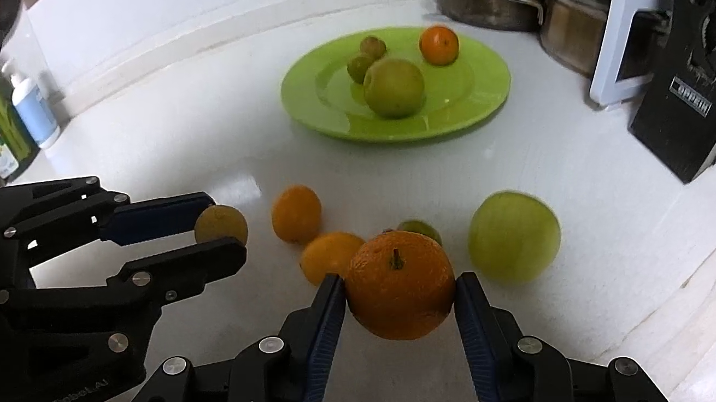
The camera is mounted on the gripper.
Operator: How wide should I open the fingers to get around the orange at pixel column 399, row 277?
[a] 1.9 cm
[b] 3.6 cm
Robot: [b] 3.6 cm
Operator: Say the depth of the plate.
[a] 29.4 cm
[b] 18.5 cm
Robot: [a] 29.4 cm
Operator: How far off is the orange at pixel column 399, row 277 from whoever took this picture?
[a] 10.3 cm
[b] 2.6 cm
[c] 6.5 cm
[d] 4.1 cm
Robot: [a] 10.3 cm
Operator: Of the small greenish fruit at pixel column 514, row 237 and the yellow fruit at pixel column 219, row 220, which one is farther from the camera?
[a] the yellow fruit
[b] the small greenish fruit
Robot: [b] the small greenish fruit
